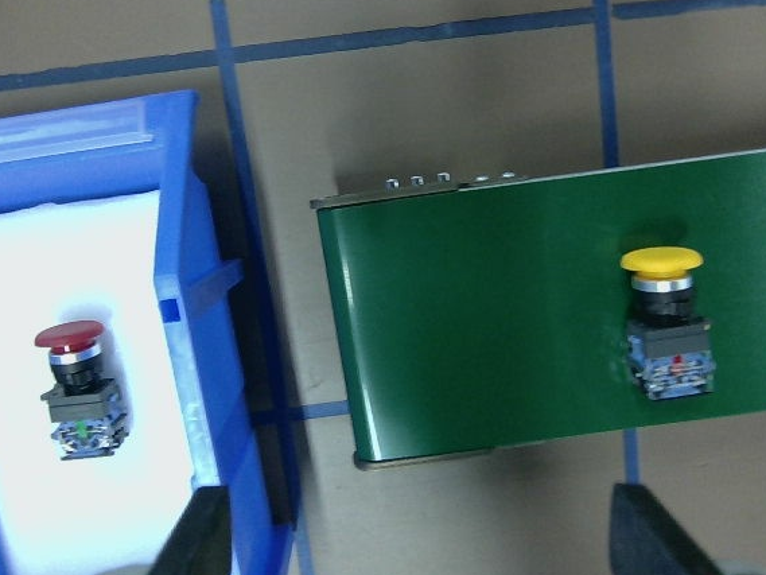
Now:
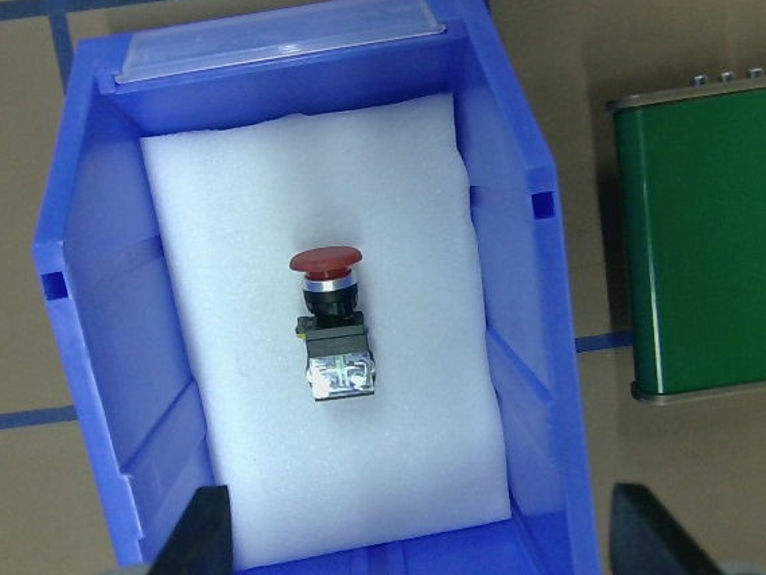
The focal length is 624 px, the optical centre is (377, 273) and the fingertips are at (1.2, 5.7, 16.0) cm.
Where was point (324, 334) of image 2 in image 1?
[64, 401]
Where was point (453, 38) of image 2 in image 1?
[154, 147]
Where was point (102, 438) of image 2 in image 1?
out of view
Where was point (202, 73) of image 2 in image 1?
out of view
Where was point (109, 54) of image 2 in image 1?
out of view
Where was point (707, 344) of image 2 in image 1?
[413, 418]
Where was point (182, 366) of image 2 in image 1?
out of view
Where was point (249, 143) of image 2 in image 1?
[7, 228]
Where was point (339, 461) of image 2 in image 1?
[90, 511]
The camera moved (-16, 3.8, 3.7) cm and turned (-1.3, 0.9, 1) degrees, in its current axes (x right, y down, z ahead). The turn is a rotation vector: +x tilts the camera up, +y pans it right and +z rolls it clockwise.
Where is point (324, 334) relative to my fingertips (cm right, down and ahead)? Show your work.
Match in image 1: (64, 401)
Lens distortion: small
Without the rotation = (64, 401) rotated by (1.3, -0.9, -1) degrees = (55, 393)
Parallax in x = 55 − 324 = -269 px
Pixels from centre = 55 − 377 = -322 px
Depth = (focal length × move right − pixels from centre × move ahead) / parallax = (624 × (-16) − (-322) × 3.7) / (-269) = (-9984 − (-1191.4)) / (-269) = -8792.6 / (-269) = 32.7 cm
Right of the camera = (x − centre x) × depth / focal length = (324 − 377) × 32.7 / 624 = -2.8 cm
Down from the camera = (y − centre y) × depth / focal length = (334 − 273) × 32.7 / 624 = 3.2 cm
From the fingertips = (right, down, depth) − fingertips = (-2.8, 3.2, 32.7) − (1.2, 5.7, 16.0) = (-4.0, -2.5, 16.7) cm
Between the fingers? no
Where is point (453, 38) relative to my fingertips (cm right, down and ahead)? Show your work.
Match in image 1: (154, 147)
Lens distortion: small
Without the rotation = (154, 147) rotated by (1.3, -0.9, -1) degrees = (139, 135)
Parallax in x = 139 − 453 = -314 px
Pixels from centre = 139 − 377 = -238 px
Depth = (focal length × move right − pixels from centre × move ahead) / parallax = (624 × (-16) − (-238) × 3.7) / (-314) = (-9984 − (-880.6)) / (-314) = -9103.4 / (-314) = 29.0 cm
Right of the camera = (x − centre x) × depth / focal length = (453 − 377) × 29.0 / 624 = 3.5 cm
Down from the camera = (y − centre y) × depth / focal length = (38 − 273) × 29.0 / 624 = -10.9 cm
From the fingertips = (right, down, depth) − fingertips = (3.5, -10.9, 29.0) − (1.2, 5.7, 16.0) = (2.3, -16.6, 13.0) cm
Between the fingers? no
